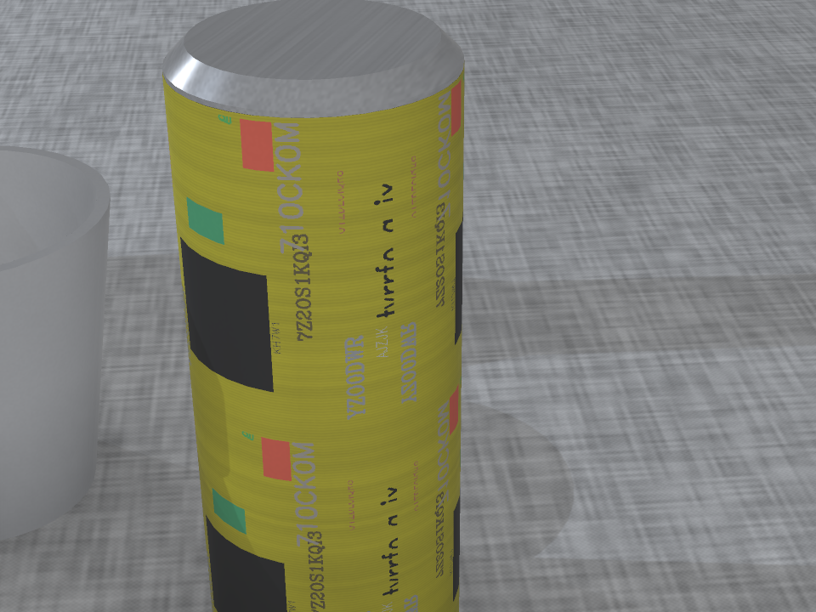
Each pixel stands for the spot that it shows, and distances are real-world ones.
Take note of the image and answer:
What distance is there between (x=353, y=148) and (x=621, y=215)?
27.9 cm

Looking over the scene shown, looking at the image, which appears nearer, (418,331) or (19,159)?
(418,331)

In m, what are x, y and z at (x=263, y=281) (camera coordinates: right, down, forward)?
(-0.025, -0.004, 0.252)

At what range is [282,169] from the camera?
24.1 centimetres

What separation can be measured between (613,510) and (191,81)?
0.167 meters

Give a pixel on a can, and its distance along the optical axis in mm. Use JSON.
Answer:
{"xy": [323, 301], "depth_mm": 253}

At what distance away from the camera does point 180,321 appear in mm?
443

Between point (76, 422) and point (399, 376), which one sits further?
point (76, 422)

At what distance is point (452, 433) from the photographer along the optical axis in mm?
286

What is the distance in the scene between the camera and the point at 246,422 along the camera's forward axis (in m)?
0.269

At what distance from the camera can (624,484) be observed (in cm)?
36.8

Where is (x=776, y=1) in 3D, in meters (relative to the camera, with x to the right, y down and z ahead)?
(0.181, -0.149, 0.721)

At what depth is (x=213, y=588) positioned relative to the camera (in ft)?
0.995

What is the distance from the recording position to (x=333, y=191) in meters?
0.243

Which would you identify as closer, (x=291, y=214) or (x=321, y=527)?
(x=291, y=214)

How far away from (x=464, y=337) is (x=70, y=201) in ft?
0.419

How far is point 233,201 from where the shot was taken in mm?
247

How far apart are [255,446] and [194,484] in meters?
0.104
